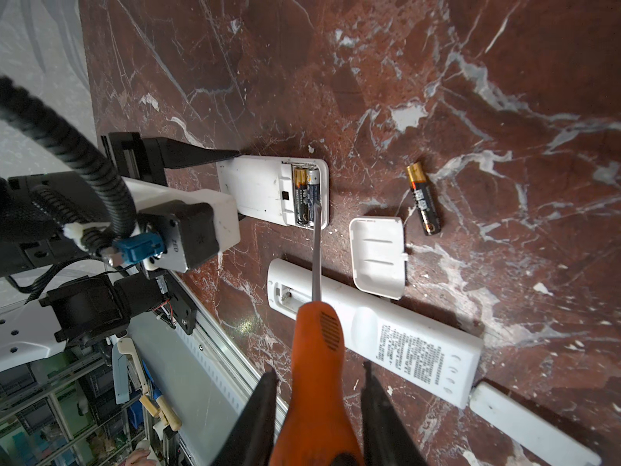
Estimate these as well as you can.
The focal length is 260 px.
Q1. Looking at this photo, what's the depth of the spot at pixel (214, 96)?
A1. 27.0 cm.

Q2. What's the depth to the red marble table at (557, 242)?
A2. 13.2 cm.

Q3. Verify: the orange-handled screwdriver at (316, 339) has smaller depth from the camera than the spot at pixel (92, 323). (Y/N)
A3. Y.

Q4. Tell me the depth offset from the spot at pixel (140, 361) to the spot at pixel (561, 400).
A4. -56.3 cm.

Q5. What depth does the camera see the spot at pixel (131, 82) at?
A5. 37.1 cm.

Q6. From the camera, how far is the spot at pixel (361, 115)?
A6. 18.0 cm.

